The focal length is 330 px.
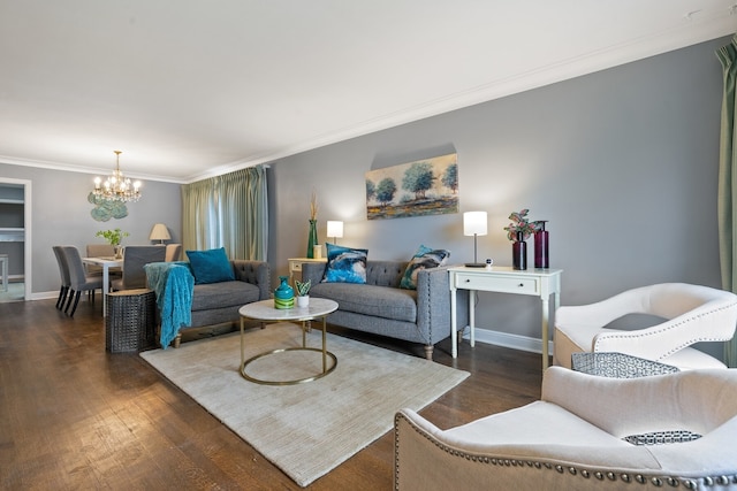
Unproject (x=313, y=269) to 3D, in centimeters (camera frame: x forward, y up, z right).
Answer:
(362, -26, -60)

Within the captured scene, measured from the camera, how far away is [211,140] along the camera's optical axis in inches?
180

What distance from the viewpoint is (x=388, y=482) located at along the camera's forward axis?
4.44 ft

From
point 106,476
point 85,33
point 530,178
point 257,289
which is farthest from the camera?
point 257,289

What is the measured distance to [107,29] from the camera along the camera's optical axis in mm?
2168

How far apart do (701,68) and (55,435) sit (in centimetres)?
440

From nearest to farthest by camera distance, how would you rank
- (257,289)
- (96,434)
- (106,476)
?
(106,476) < (96,434) < (257,289)

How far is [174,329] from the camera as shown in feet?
9.70

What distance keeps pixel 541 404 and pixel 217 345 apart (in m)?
2.82

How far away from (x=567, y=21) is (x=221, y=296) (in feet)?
11.8

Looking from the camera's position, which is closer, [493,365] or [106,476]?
[106,476]

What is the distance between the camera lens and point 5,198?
7426 mm

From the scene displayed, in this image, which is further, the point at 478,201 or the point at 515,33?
the point at 478,201

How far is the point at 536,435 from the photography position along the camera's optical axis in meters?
0.94

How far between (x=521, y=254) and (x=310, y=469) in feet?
6.97

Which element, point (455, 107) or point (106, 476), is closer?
point (106, 476)

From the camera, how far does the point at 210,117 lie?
12.2ft

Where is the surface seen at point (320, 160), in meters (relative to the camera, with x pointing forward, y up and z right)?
(4.63, 1.19, -0.66)

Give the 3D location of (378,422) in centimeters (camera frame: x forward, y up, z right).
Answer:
(178, -95, 5)

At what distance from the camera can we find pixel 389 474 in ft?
4.60

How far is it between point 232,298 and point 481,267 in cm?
247

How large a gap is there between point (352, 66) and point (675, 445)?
285 centimetres

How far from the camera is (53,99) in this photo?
320 cm
